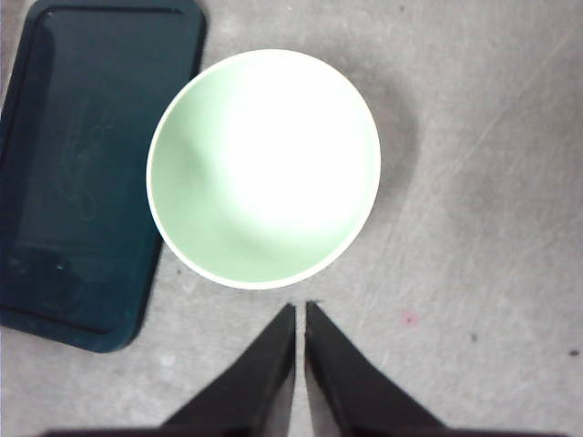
the green bowl at (x=263, y=166) real width	138 mm
depth at the black tray at (x=86, y=164)	312 mm
the green bowl at (x=263, y=166) observed depth	289 mm
